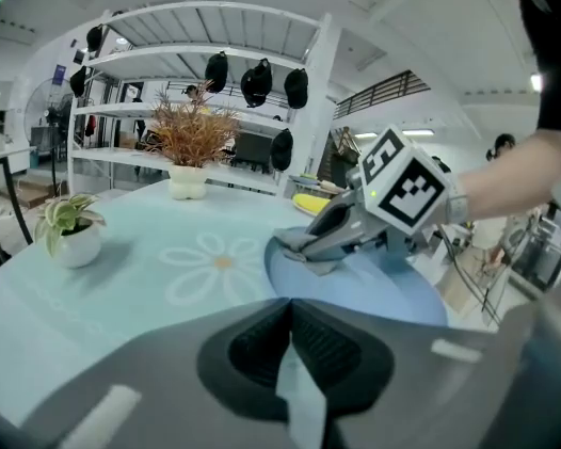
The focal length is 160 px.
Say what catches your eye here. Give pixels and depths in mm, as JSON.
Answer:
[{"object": "plate", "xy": [373, 286], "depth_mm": 216}]

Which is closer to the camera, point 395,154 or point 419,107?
point 395,154

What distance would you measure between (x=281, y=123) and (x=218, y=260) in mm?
980

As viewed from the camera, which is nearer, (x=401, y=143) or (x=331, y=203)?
(x=401, y=143)

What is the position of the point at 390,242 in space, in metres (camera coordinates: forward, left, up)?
(0.170, -0.133, -0.023)

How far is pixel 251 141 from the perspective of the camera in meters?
1.475

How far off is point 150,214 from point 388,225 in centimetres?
37.4

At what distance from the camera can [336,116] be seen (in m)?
5.654

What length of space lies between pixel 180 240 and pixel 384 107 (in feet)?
17.104

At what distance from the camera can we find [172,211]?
29.0cm

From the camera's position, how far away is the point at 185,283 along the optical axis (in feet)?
0.510

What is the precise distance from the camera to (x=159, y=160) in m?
1.002

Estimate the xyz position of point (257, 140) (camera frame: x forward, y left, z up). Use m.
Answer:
(1.485, 0.234, 0.842)

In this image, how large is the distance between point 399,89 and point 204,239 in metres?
5.143

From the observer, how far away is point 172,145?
0.962ft

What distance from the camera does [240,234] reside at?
281 millimetres

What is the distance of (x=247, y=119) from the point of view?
873 mm

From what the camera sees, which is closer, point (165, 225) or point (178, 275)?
point (178, 275)
